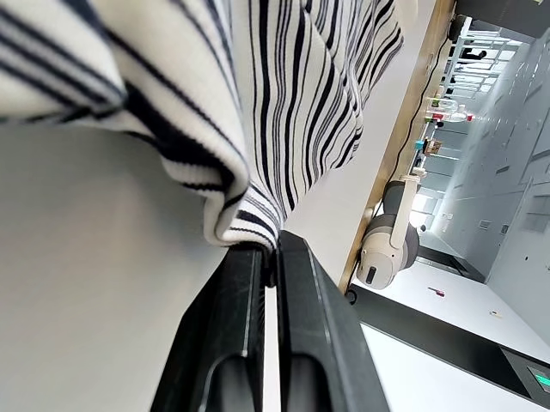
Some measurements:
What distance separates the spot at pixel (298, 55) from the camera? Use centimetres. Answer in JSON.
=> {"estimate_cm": 9.4}
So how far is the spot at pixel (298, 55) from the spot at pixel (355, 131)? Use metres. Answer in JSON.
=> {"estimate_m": 0.079}
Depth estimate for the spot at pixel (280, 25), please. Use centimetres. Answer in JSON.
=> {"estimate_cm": 8.3}
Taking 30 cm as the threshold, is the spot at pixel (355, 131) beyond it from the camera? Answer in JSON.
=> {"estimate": false}
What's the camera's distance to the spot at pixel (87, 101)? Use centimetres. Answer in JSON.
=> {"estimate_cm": 5.1}
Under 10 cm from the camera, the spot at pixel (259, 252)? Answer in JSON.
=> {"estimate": true}
